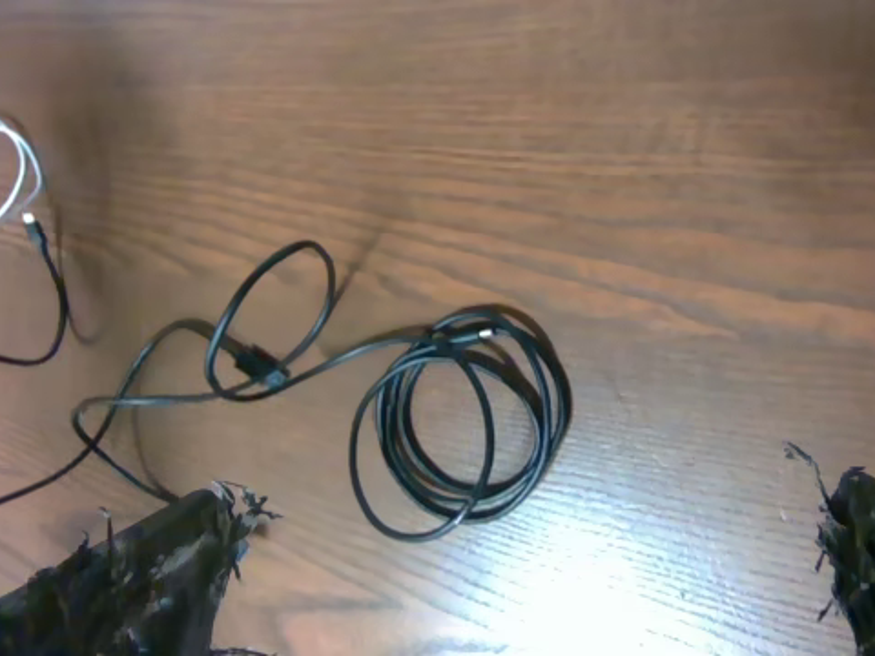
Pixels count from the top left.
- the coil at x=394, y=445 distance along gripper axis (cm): 21.7
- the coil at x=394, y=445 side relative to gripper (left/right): left
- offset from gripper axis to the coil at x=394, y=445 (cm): left 7.3, down 13.9
